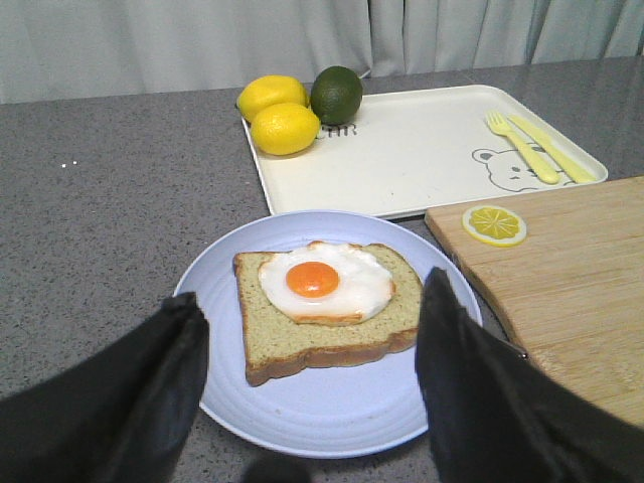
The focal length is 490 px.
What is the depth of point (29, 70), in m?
0.66
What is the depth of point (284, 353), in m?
0.34
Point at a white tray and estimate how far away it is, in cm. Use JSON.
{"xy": [417, 150], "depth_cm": 59.9}
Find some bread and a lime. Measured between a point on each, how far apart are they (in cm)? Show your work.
Bread: at (280, 346), depth ~ 34.1 cm
Lime: at (336, 91), depth ~ 60.7 cm
Offset in the image plane ~ 25.0 cm
Depth offset = 60.7 - 34.1 = 26.6 cm
Total distance = sqrt(offset in the image plane**2 + depth offset**2) = sqrt(25.0**2 + 26.6**2) = 36.5 cm
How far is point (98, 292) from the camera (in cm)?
40.9
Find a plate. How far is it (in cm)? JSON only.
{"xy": [363, 410], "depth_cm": 32.9}
